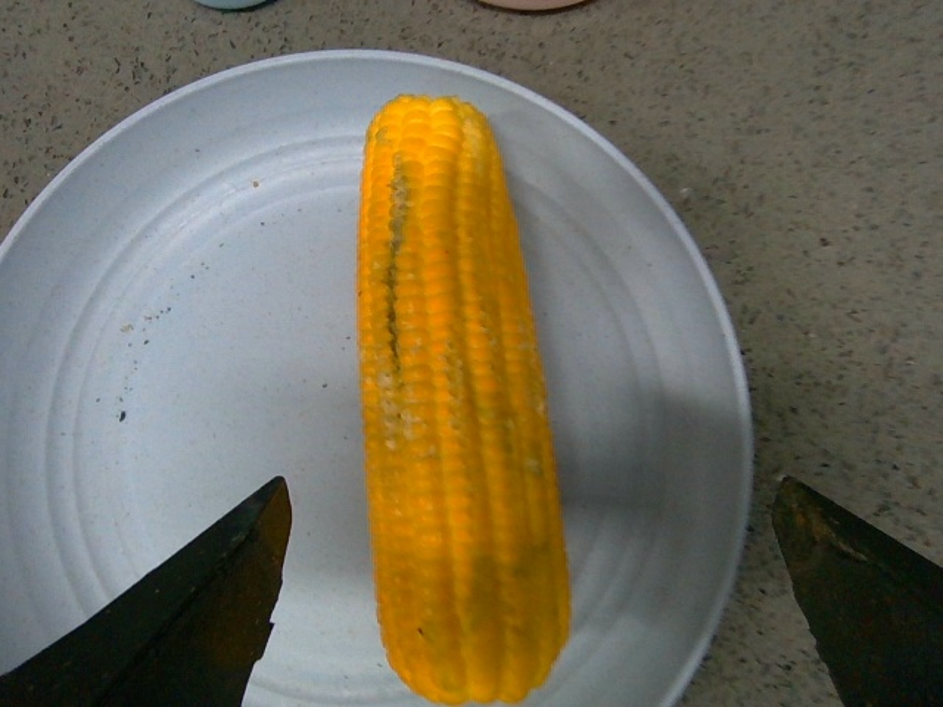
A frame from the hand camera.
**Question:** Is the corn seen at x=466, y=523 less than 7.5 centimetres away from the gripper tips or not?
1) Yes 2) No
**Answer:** 1

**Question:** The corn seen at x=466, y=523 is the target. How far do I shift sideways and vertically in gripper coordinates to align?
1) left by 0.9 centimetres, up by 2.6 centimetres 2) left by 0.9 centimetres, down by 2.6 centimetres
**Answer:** 2

